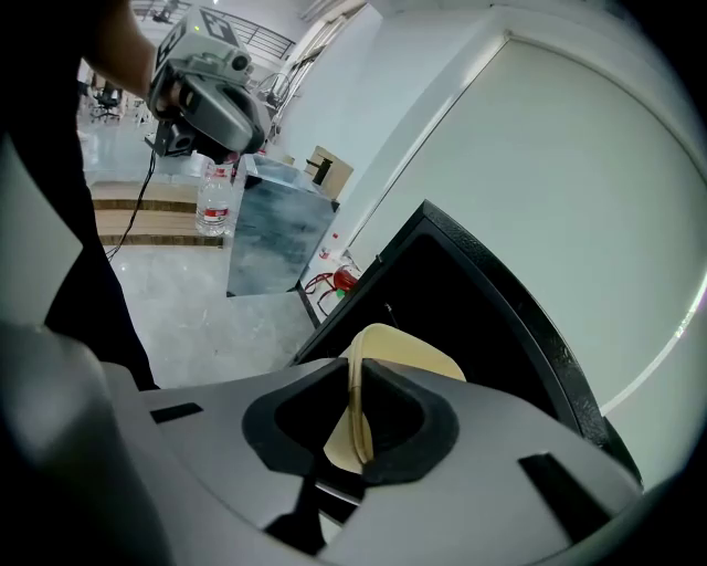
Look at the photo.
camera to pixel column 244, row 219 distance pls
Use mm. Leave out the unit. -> 687
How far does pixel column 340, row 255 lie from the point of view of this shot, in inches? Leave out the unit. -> 49.8
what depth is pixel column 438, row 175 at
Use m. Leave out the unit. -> 0.780
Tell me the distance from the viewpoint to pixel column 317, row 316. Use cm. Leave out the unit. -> 117.9
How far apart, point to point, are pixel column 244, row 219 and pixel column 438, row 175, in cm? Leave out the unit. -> 103.2
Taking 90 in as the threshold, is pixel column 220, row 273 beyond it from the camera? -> No.
